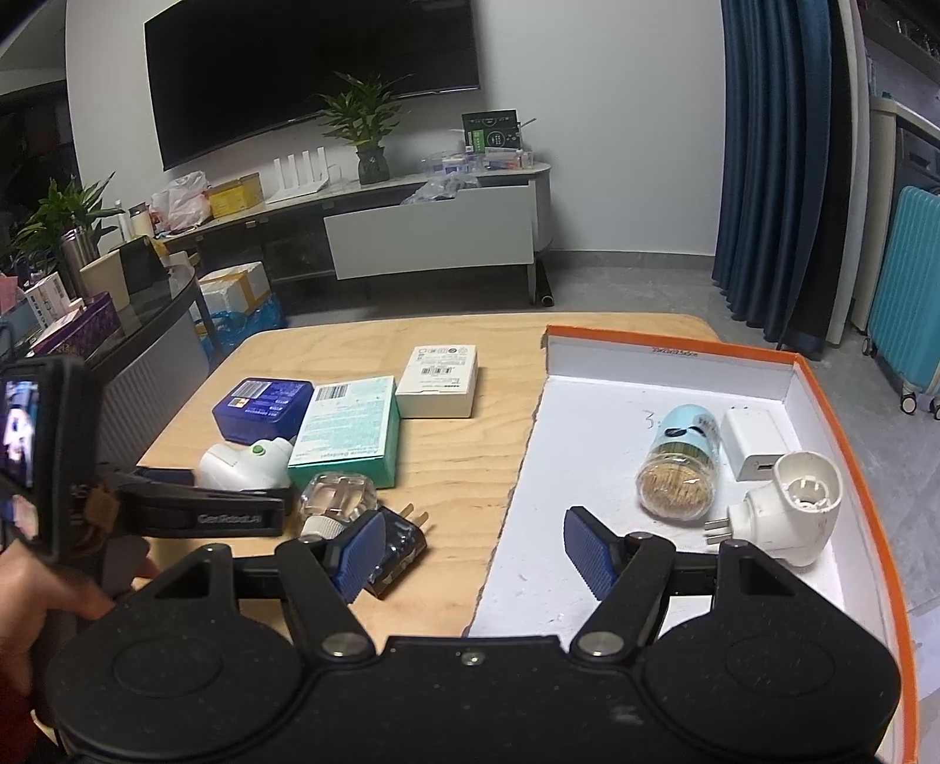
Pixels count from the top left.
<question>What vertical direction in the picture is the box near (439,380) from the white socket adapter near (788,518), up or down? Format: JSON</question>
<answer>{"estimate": "up"}</answer>
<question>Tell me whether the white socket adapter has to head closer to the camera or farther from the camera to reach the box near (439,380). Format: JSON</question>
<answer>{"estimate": "farther"}</answer>
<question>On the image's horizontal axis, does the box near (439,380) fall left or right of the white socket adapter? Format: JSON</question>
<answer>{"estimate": "left"}</answer>
